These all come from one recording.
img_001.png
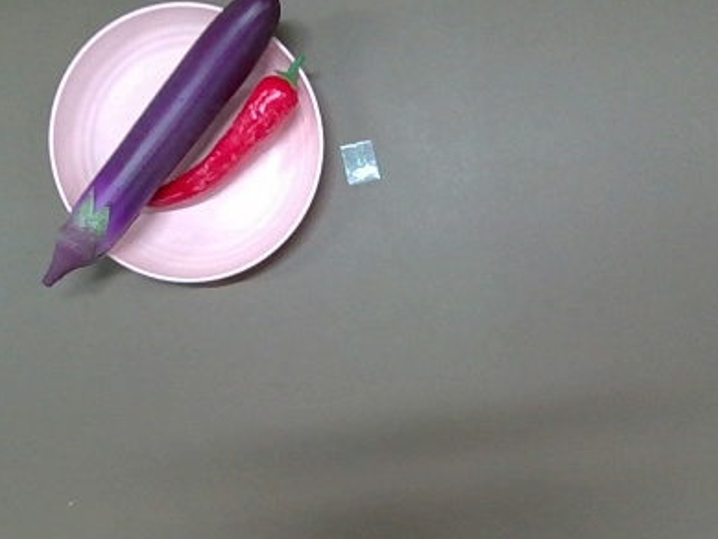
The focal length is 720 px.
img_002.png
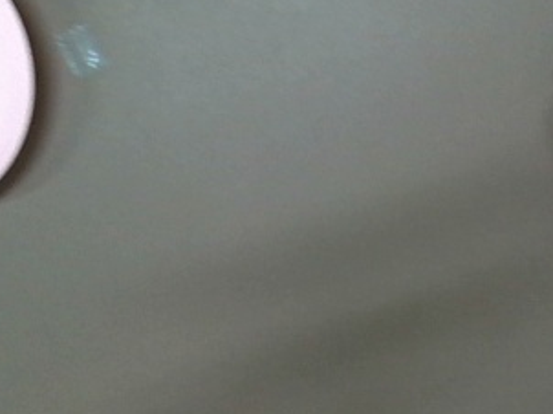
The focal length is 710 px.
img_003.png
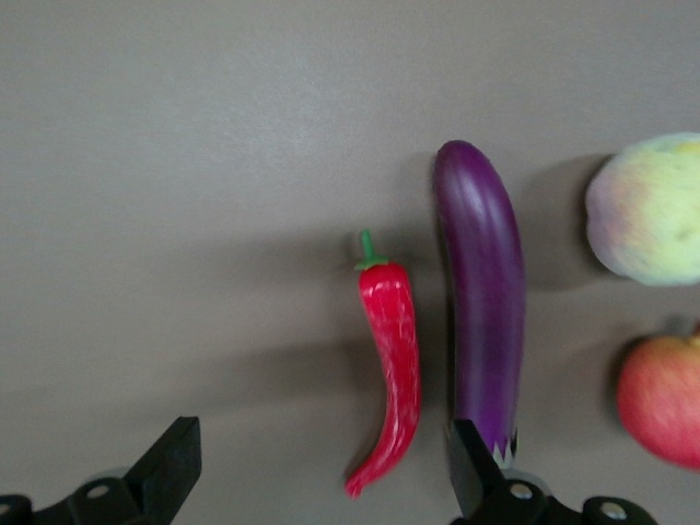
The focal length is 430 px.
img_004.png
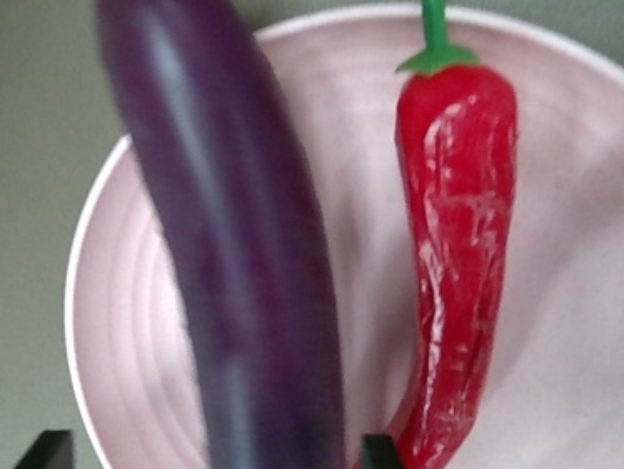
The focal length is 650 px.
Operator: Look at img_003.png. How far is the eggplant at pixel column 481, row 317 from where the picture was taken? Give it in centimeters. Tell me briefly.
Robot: 23.4 centimeters.
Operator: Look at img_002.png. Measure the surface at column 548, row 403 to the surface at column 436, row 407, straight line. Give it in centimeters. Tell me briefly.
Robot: Approximately 8.7 centimeters.
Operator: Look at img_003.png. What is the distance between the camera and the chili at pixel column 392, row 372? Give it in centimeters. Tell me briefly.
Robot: About 24.8 centimeters.
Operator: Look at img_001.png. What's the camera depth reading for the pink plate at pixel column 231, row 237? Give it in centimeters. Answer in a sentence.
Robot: I'd estimate 54.6 centimeters.
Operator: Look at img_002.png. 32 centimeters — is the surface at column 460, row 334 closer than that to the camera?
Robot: no
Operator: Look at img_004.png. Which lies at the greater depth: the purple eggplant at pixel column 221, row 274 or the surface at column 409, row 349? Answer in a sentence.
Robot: The surface at column 409, row 349 is further away.
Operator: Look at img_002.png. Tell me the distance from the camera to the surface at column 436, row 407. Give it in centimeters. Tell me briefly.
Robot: Close to 52.2 centimeters.
